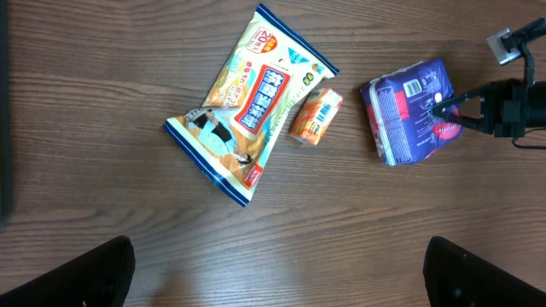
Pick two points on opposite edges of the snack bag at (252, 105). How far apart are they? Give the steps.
Real size ~ 22.1 cm
Edge pixels: (201, 169), (304, 41)
Size in the image = sqrt((304 - 201)**2 + (169 - 41)**2) = 164 px
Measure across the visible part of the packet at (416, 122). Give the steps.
Real size ~ 12.9 cm
Edge pixels: (401, 70), (426, 158)
Size in the image = sqrt((426 - 401)**2 + (158 - 70)**2) = 91 px
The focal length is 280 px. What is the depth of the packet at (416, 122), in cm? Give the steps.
Distance = focal length * real size / size in the image = 280 * 12.9 / 91 = 39.7 cm
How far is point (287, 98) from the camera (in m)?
0.361
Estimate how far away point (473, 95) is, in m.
0.361
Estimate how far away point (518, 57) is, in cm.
33.1
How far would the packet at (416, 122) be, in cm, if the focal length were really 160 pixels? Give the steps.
Distance = focal length * real size / size in the image = 160 * 12.9 / 91 = 22.7 cm
